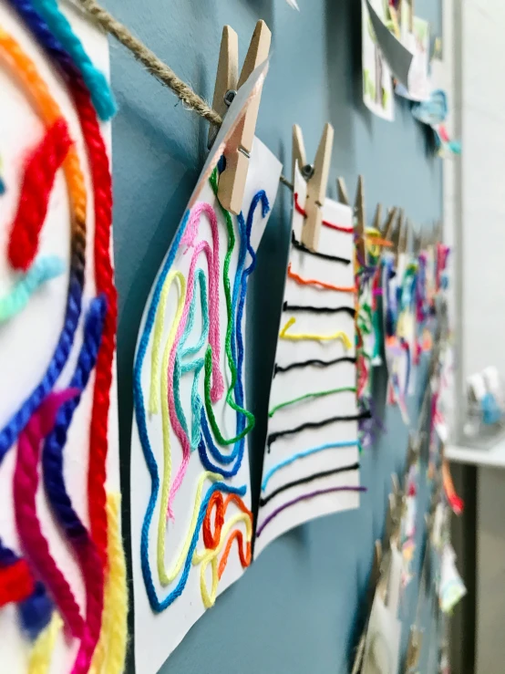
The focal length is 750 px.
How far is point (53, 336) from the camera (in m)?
0.208
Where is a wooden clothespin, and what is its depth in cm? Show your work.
Location: (251, 114)
Endpoints: (231, 211), (258, 21)
Apparent size = √((258 − 231)² + (211 − 21)²) = 192 px
Real size ≈ 7.0 cm
Depth = focal length × real size ÷ apparent size = 750 × 7.0 ÷ 192 = 27.3 cm
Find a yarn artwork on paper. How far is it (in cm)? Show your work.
Location: (314, 381)
Endpoints: (304, 521), (328, 201)
Apparent size = √((328 − 304)² + (521 − 201)²) = 321 px
Real size ≈ 15.8 cm
Depth = focal length × real size ÷ apparent size = 750 × 15.8 ÷ 321 = 36.9 cm
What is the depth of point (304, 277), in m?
0.351
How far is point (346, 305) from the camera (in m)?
0.399
